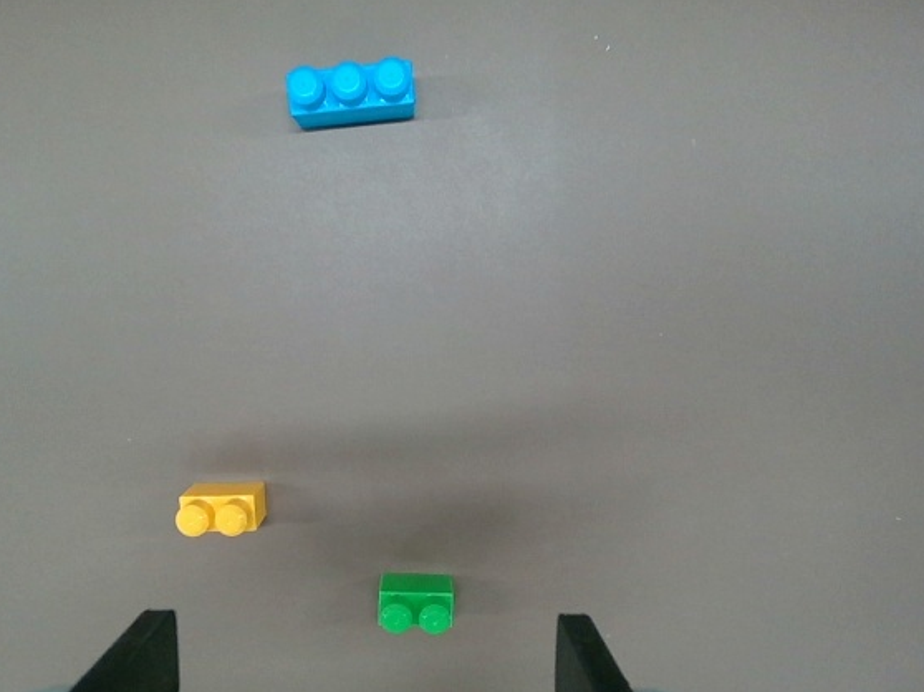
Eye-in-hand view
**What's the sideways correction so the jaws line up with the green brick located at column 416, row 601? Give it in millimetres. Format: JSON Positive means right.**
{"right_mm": 14}

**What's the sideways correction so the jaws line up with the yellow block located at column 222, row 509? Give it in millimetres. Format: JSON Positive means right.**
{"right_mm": -141}

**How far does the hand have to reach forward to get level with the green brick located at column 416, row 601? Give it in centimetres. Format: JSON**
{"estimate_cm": 35.8}

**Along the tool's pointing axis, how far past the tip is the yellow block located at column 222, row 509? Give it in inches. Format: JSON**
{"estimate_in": 13.6}

